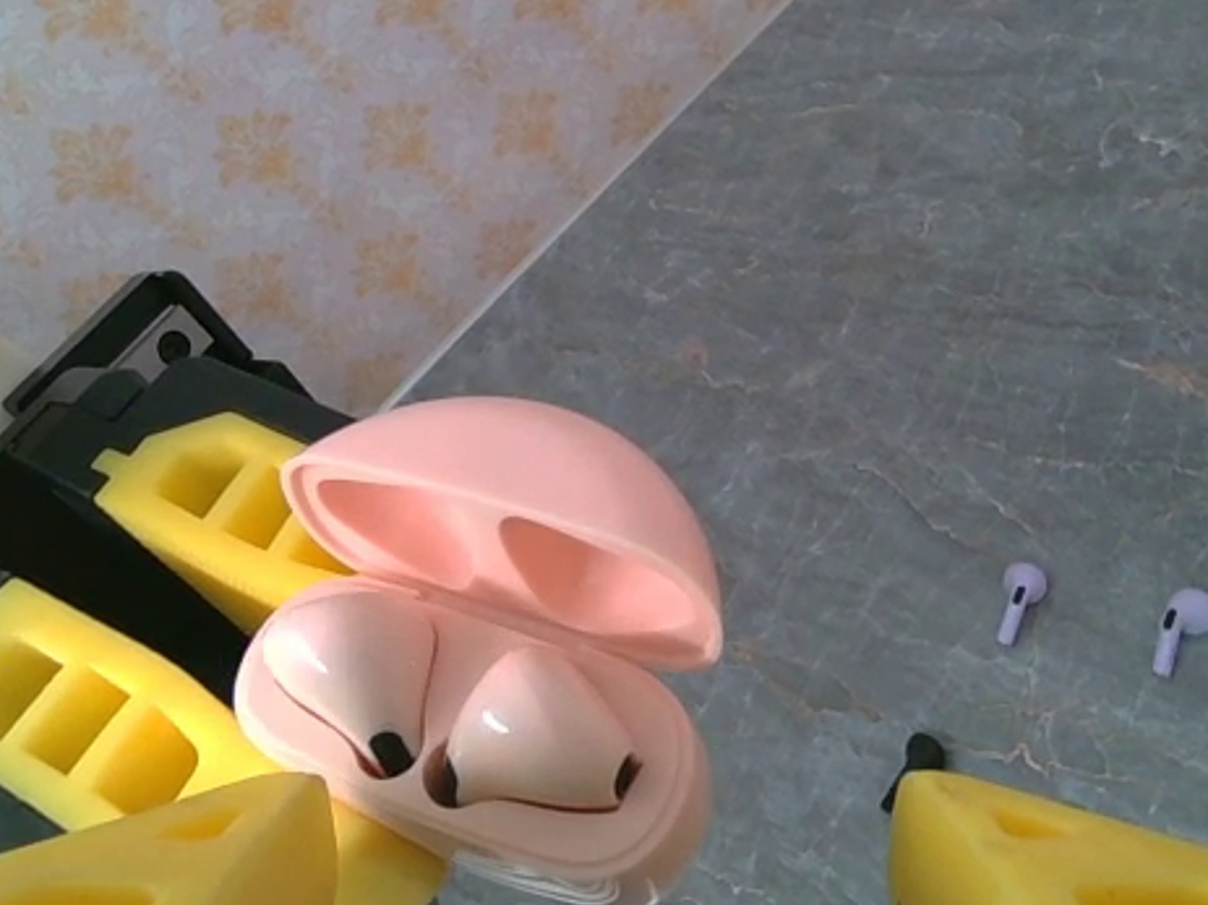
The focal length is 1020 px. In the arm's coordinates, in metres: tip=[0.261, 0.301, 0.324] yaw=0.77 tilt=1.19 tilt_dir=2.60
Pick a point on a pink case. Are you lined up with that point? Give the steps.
Pink case: pixel (530, 528)
Spot straight below the gripper: (685, 853)
Gap right in the image ≈ -0.008 m
Gap up in the image ≈ 0.032 m
Image right, in the arm's axes = (cos(yaw), sin(yaw)) = (cos(0.77), sin(0.77)) = (0.718, 0.696)
Image up, in the arm's axes = (-sin(yaw), cos(yaw)) = (-0.696, 0.718)
Move = gap right × image right + gap up × image up = -0.008 × (0.718, 0.696) + 0.032 × (-0.696, 0.718) = (-0.028, 0.017) m
Target = tip + move = (0.261, 0.301) + (-0.028, 0.017) = (0.233, 0.318) m
Distance to move = √((-0.028)² + 0.017²) = 0.033 m
Lined up (within 0.02 m)? 0.033 ≥ 0.02, so no
